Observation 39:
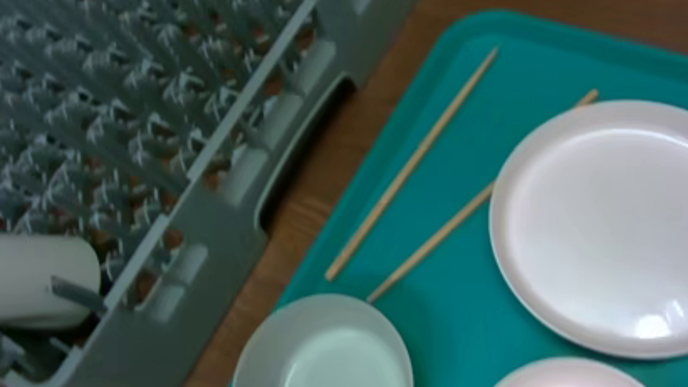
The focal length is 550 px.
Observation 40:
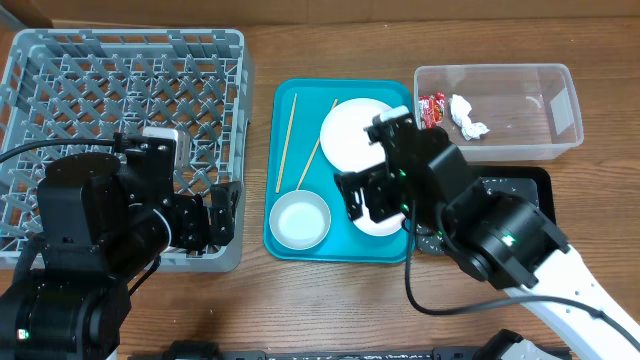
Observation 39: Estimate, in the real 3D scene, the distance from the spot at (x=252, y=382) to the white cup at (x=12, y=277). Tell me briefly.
Best guess: 178 mm.
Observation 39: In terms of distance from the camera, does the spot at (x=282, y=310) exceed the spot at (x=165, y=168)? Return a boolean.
false
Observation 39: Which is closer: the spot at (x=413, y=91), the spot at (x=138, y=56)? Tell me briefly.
Closer: the spot at (x=413, y=91)
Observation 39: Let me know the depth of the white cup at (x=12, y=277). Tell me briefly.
Approximately 385 mm.
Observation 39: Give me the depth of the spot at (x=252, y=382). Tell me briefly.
Close to 364 mm.
